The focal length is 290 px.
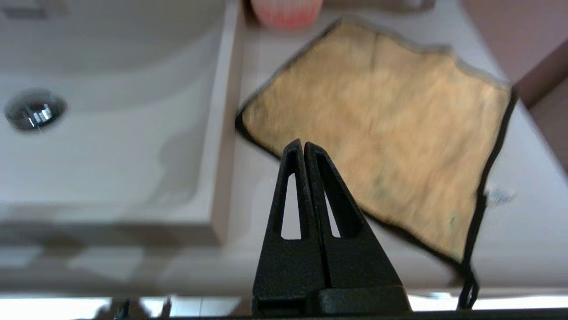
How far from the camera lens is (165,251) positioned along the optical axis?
0.27m

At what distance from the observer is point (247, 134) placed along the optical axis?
33.5 cm

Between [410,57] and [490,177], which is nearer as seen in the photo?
[490,177]

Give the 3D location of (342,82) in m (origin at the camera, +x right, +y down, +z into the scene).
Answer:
(0.076, -0.106, 0.381)

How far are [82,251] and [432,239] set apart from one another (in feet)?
1.10

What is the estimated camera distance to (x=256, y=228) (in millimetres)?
284

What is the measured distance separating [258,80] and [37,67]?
355mm

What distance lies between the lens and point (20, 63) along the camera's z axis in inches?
17.25

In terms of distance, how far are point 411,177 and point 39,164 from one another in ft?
1.49

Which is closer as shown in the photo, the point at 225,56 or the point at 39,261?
the point at 39,261

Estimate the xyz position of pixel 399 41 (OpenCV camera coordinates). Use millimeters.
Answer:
(172, -181, 429)

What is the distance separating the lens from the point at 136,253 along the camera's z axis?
0.27 m

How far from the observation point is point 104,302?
0.869 feet

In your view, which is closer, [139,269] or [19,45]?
[139,269]

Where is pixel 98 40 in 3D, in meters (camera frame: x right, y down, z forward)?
(-0.272, -0.175, 0.411)

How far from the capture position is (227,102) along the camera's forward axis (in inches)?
12.45

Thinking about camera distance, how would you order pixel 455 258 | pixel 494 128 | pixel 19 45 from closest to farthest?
pixel 455 258
pixel 494 128
pixel 19 45

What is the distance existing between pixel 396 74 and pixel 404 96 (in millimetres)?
41

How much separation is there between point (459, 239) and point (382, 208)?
0.08 metres

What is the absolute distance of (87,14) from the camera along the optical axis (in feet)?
1.29

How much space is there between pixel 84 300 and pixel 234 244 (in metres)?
0.15

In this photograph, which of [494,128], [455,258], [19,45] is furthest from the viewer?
[19,45]

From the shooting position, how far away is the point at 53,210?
0.23 metres
